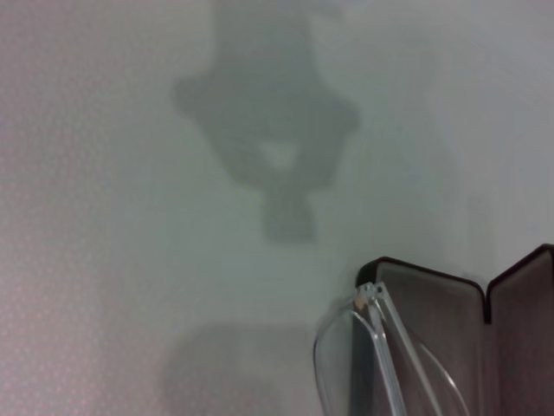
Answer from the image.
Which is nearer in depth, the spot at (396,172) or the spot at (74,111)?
The spot at (74,111)
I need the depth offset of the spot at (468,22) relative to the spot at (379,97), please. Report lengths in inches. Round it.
Approximately 3 inches
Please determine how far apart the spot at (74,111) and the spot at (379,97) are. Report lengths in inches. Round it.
Approximately 7 inches
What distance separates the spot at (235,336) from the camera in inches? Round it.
Approximately 8 inches
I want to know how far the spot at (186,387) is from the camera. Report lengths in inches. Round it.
Approximately 8 inches
